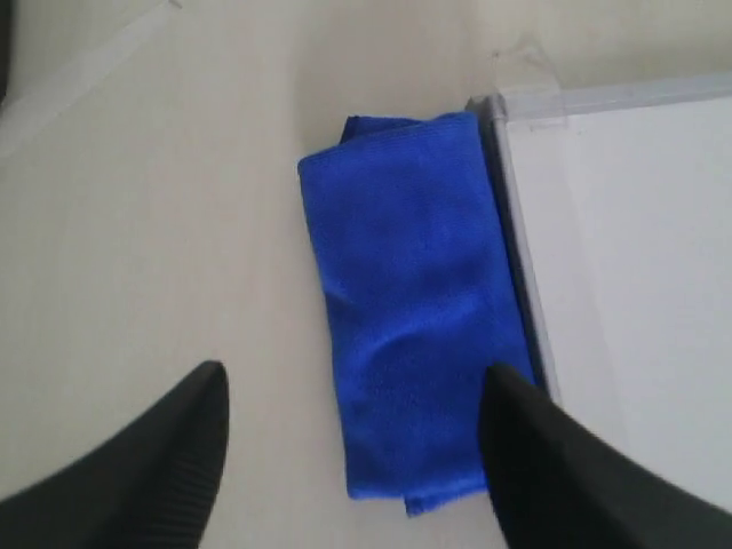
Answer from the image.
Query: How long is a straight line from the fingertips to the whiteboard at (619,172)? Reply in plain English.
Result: My estimate: 0.211 m.
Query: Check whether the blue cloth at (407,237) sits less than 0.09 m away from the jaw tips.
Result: No
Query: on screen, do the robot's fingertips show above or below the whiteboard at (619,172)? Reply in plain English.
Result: In the camera image, the robot's fingertips are below the whiteboard at (619,172).
